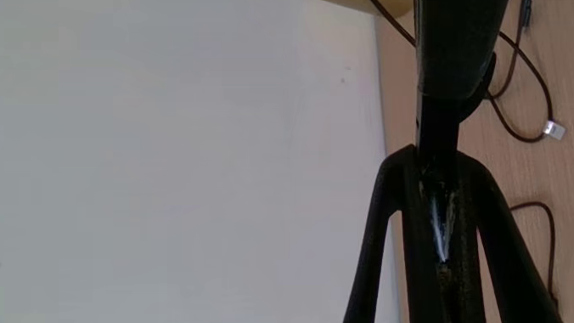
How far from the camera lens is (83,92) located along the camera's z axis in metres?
0.470

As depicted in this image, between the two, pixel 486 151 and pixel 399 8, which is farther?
pixel 399 8

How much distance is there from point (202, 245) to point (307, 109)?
0.575 feet

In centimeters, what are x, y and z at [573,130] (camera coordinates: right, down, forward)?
(21.5, -2.4, 39.2)

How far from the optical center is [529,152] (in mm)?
427

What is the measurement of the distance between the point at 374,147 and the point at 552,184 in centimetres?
22.2

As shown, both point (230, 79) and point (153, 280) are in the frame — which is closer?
point (153, 280)

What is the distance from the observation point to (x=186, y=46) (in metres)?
0.521

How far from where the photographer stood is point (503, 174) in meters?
0.449

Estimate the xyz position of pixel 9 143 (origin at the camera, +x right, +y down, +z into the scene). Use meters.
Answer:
(-0.194, -0.012, 0.437)

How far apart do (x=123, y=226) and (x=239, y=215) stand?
0.095 m

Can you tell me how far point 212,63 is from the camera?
52.8 centimetres

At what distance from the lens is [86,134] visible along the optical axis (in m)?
0.463

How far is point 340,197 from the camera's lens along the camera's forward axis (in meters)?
0.556

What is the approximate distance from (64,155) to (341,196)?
0.810ft

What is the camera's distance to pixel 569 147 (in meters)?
0.393

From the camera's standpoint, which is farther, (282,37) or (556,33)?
(282,37)

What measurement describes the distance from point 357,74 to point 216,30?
0.515 ft

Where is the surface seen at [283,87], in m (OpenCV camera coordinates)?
(-0.002, -0.072, 0.558)

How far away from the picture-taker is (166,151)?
0.487 meters

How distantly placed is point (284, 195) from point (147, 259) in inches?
5.33
